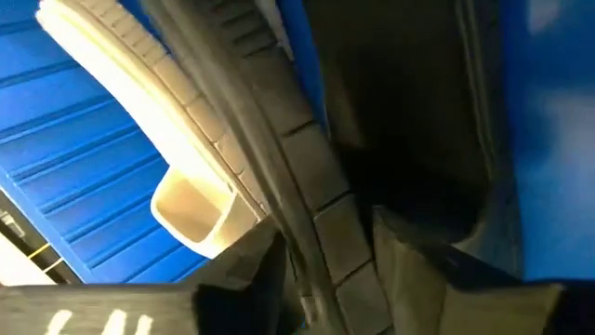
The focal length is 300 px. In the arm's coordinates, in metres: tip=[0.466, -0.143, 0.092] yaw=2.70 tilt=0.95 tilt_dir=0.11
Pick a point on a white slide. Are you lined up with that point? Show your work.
White slide: at (186, 209)
Going straight down, the gripper lands at: (332, 219)
Error right in the image ~ -0.114 m
Error up in the image ~ -0.089 m (measured in the arm's xy plane; from this camera angle, the point appears above the landing spot)
Image right, in the arm's axes = (cos(yaw), sin(yaw)) = (cos(2.70), sin(2.70)) = (-0.904, 0.427)
Image up, in the arm's axes = (-sin(yaw), cos(yaw)) = (-0.427, -0.904)
Move = error right * image right + error up * image up = -0.114 * (-0.904, 0.427) + (-0.089) * (-0.427, -0.904) = (0.141, 0.032) m
Goal = tip + move = (0.466, -0.143) + (0.141, 0.032) = (0.607, -0.111) m
Length of the move = sqrt(0.141**2 + 0.032**2) = 0.145 m
Lined up (within 0.02 m)? 0.145 >= 0.02, so no
